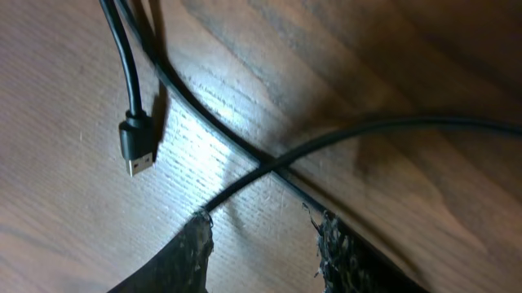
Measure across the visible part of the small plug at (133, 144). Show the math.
Physical span ≈ 1.4 cm
Edges: (121, 144), (153, 144)
Apparent span = 153 − 121 = 32 px
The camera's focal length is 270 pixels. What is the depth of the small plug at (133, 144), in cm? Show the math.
Distance = focal length × physical span ÷ apparent span = 270 × 1.4 ÷ 32 = 11.8 cm
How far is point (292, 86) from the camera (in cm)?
10.6
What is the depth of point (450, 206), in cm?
11.1
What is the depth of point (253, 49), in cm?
10.3
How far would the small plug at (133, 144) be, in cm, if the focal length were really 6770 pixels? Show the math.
Distance = focal length × physical span ÷ apparent span = 6770 × 1.4 ÷ 32 = 296.2 cm
